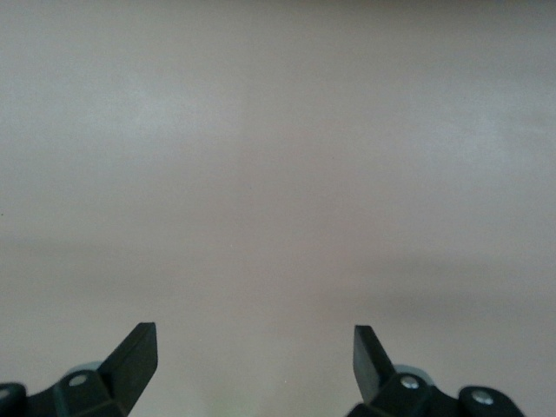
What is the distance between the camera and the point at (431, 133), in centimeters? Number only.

58.2

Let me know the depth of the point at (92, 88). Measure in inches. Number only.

23.2

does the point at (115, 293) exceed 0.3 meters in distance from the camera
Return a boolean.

true

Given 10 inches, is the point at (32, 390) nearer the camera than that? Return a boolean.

false

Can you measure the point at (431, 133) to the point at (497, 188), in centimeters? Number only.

15.4

